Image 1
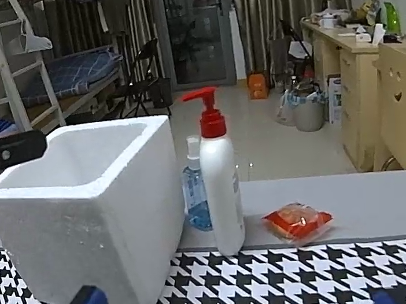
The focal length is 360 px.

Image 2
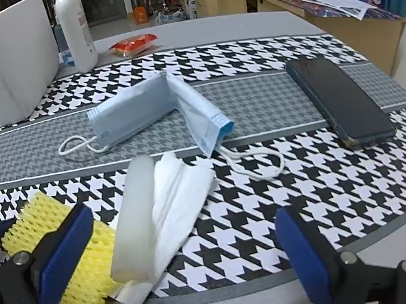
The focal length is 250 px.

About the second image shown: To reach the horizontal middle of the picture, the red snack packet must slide right.
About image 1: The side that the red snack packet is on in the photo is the right.
